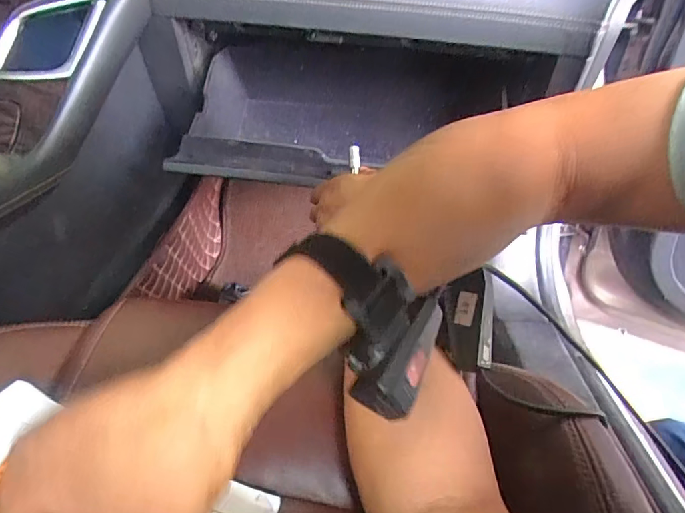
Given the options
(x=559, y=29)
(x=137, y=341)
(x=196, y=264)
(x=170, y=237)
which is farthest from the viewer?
(x=196, y=264)

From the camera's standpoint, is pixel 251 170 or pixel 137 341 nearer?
pixel 137 341

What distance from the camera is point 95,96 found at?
20.86 inches

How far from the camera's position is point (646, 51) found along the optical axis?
718mm

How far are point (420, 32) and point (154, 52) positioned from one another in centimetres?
31.5

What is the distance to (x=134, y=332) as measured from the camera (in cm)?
41.5

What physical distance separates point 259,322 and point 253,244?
83.8 centimetres

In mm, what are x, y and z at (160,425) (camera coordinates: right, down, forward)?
(-70, 65, 179)

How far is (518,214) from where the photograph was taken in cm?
27.5

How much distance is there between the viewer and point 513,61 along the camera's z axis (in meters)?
0.525

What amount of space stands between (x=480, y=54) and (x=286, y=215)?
54.3 cm

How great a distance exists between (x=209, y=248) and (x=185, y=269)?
0.173 meters

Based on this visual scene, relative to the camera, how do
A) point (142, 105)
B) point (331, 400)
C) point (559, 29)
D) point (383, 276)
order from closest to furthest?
1. point (383, 276)
2. point (331, 400)
3. point (559, 29)
4. point (142, 105)

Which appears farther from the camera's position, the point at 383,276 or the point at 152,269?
the point at 152,269

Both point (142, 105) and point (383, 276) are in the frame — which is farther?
point (142, 105)

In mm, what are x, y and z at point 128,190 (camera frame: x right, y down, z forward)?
(-300, -91, 647)

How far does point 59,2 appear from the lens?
1.489 feet

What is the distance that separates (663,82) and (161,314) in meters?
0.391

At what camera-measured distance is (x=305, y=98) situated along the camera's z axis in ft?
2.394

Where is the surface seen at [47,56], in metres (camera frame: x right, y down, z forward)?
(-0.304, -0.206, 0.471)

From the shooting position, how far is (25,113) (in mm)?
455

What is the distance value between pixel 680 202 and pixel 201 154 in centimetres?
45.4

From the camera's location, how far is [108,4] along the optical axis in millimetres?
491
